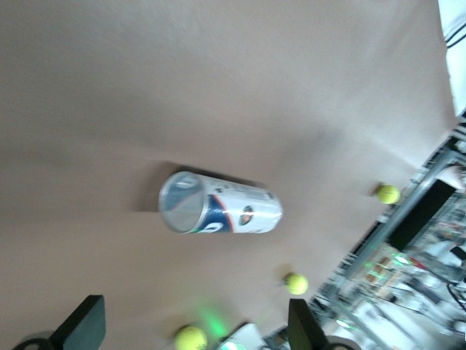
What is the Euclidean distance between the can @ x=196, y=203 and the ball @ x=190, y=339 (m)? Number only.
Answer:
0.451
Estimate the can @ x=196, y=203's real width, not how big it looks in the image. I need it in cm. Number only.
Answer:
6.7
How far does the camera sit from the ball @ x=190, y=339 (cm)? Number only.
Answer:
69.5
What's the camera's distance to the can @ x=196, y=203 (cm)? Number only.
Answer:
36.9
